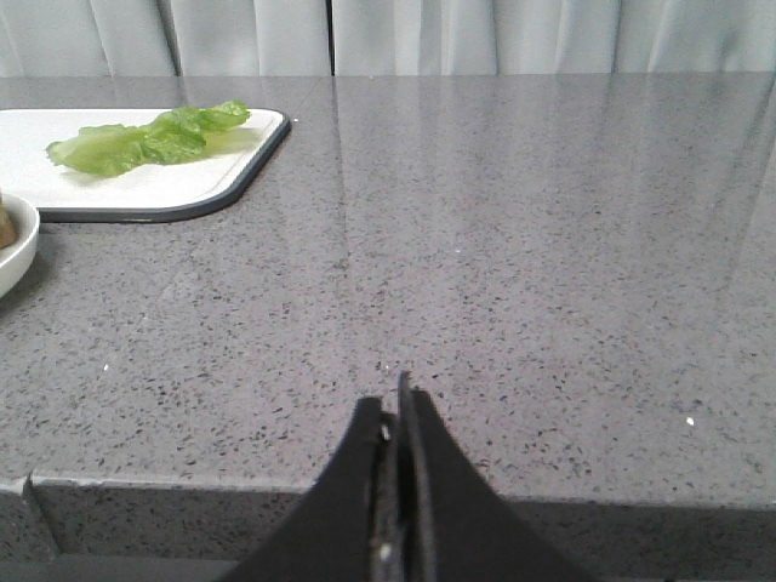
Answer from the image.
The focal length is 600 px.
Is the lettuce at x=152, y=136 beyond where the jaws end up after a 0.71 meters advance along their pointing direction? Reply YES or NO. NO
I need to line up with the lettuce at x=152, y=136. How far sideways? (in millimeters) 180 millimeters left
